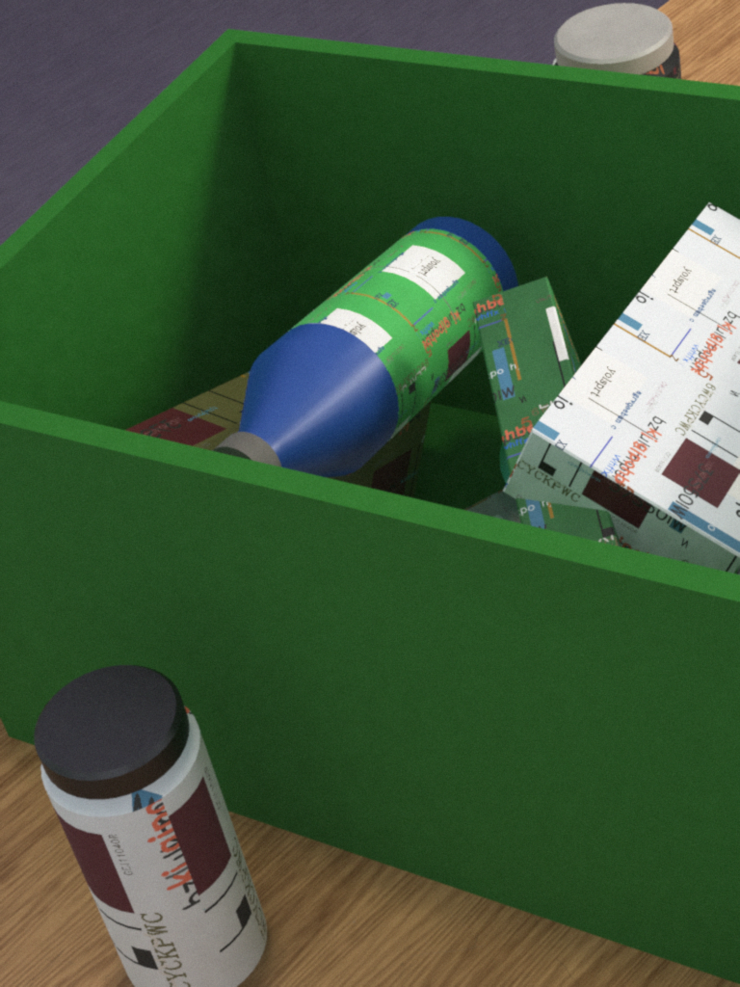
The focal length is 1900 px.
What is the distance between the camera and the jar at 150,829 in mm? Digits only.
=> 716
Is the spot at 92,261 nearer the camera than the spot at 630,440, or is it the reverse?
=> spot at 630,440
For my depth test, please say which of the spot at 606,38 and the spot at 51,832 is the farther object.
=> spot at 606,38
